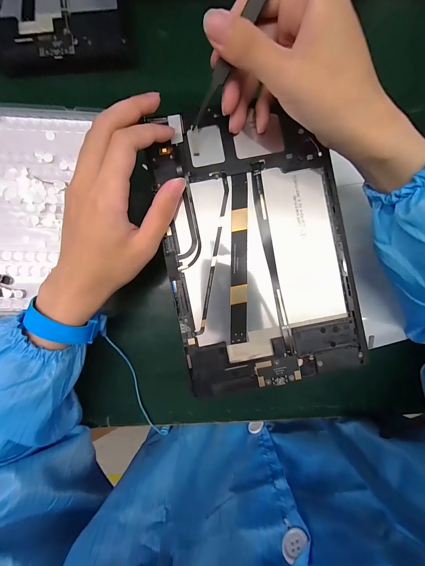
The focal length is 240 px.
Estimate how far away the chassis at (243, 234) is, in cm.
20.2
